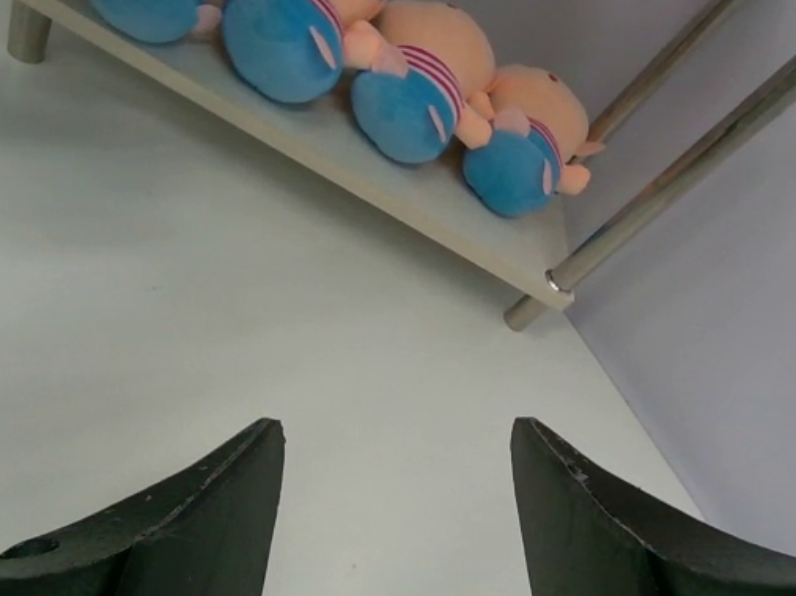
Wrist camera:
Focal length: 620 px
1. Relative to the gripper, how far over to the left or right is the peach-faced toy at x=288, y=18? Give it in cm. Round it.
Left: 8 cm
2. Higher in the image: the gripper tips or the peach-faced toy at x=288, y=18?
The peach-faced toy at x=288, y=18
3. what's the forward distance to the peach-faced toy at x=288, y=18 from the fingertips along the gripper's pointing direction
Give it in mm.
362 mm
